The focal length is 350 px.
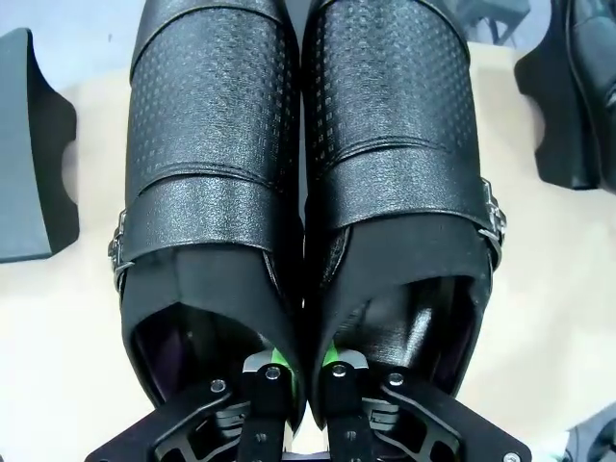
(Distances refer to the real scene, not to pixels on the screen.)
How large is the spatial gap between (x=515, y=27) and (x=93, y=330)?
1.542 meters

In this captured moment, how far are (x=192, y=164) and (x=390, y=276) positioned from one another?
0.067m

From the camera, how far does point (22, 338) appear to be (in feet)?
1.116

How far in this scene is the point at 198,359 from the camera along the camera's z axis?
0.412 ft

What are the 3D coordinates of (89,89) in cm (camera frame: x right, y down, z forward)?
(-26.7, -18.1, 34.3)

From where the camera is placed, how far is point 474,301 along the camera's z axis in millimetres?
107

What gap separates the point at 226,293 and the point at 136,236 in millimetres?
35

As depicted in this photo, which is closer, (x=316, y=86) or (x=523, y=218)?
(x=316, y=86)

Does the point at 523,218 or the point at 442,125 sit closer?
the point at 442,125

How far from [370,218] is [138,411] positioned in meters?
0.403

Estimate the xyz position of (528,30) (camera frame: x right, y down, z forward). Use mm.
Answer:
(889, -828, 1023)

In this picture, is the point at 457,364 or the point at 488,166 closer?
the point at 457,364

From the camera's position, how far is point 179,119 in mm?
103

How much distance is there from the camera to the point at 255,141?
10.7 cm

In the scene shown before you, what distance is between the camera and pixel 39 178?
0.273m

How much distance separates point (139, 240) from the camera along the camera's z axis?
9.8 cm

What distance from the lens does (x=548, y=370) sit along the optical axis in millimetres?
395

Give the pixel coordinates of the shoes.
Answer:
[313,172]
